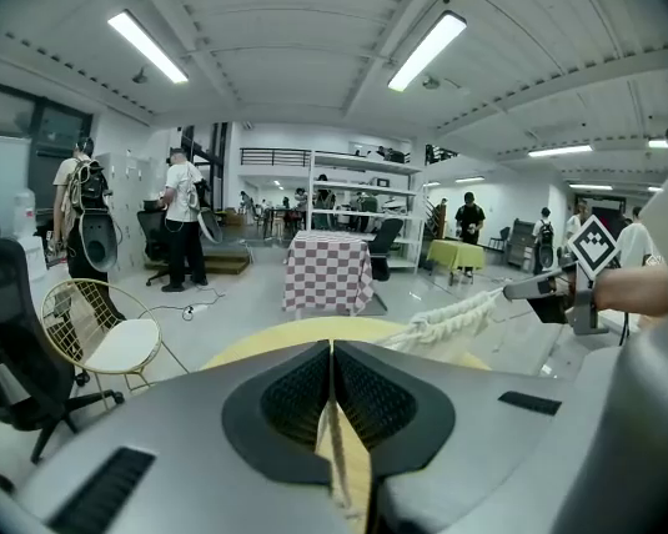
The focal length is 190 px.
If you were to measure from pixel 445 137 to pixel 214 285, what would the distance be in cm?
506.5

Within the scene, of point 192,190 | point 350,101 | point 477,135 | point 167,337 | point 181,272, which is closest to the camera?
point 167,337

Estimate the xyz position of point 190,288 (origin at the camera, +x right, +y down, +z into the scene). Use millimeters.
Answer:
(-1824, 309, 2055)

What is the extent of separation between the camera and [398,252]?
3891 mm

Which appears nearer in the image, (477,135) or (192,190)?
(192,190)

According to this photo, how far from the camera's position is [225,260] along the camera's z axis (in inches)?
114.20

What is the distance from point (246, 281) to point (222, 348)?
134.4 centimetres

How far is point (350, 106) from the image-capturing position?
2.433 meters

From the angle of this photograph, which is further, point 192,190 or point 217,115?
point 217,115

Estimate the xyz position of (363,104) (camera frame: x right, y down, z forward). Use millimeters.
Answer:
(541, -2793, 2565)

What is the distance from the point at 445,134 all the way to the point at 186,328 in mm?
4982

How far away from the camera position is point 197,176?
1.752m

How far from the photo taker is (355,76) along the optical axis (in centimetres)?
184.8

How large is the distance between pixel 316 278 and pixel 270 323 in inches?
24.48

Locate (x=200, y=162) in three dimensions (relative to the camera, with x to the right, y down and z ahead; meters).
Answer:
(-4.722, -3.620, 5.195)

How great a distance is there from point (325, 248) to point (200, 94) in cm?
331.3

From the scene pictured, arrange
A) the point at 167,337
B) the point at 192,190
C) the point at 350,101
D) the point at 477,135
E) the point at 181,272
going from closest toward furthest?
the point at 167,337
the point at 192,190
the point at 181,272
the point at 350,101
the point at 477,135

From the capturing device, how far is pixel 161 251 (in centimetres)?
197.4

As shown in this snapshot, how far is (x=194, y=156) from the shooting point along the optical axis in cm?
479.6

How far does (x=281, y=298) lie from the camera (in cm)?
214.2

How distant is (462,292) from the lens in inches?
103.00

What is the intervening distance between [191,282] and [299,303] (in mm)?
1761

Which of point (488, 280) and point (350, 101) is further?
point (488, 280)
